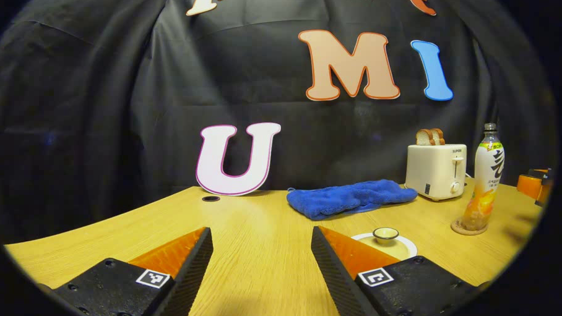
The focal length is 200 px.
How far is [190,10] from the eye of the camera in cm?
61.1

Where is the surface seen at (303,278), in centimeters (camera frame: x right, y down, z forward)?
(3.1, 16.1, 19.2)

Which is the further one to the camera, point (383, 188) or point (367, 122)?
point (367, 122)

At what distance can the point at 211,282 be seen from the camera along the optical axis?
0.174 metres

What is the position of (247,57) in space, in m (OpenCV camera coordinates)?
(-0.112, -0.408, 0.621)

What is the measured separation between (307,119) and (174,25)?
73.3cm

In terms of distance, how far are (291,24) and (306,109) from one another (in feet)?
1.294

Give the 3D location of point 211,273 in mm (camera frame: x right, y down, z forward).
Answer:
(-78, 162, 192)

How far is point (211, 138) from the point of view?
0.635 m

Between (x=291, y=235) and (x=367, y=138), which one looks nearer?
(x=291, y=235)

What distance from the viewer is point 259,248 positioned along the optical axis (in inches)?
10.61

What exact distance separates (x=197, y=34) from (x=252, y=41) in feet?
0.838

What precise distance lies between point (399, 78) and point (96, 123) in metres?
1.043

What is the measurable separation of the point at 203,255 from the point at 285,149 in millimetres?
552

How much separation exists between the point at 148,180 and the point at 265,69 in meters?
0.607

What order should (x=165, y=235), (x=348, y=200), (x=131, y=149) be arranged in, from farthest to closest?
(x=131, y=149), (x=348, y=200), (x=165, y=235)

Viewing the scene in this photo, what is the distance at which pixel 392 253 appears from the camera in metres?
0.218

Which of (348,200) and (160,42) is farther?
(160,42)

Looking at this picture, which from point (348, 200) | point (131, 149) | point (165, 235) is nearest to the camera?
point (165, 235)

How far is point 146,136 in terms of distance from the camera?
0.569 meters

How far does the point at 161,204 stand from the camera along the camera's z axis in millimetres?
416

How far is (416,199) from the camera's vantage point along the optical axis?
0.438 m

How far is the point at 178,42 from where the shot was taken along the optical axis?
23.55 inches
